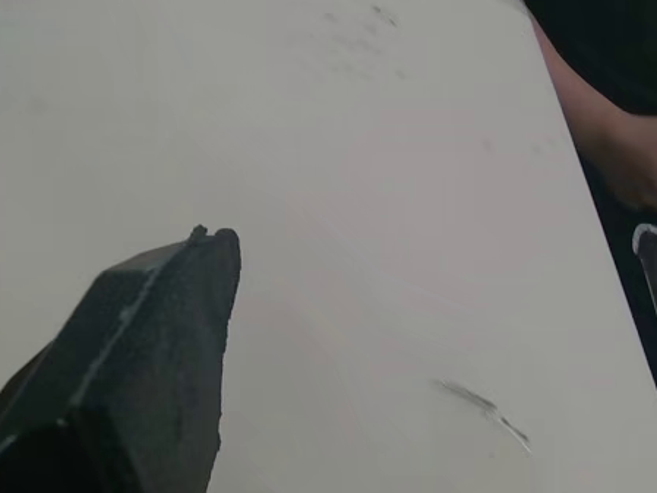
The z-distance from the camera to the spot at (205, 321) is 86 millimetres.
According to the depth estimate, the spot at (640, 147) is 511 millimetres from the camera.
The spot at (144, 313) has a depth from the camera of 66 millimetres.
